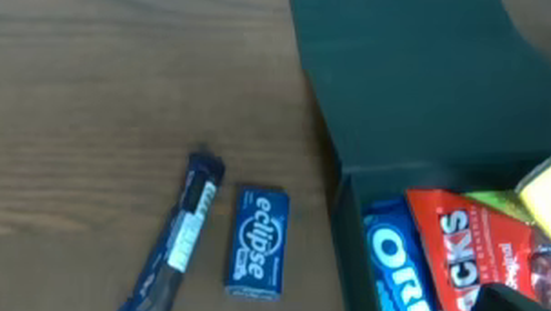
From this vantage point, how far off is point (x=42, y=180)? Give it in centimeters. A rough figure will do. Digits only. 48
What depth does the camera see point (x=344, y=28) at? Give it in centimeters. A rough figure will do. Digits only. 56
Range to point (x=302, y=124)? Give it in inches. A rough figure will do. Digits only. 20
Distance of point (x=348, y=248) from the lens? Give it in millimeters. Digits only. 436
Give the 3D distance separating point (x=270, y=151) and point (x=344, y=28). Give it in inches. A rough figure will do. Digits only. 6
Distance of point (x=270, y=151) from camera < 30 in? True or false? True
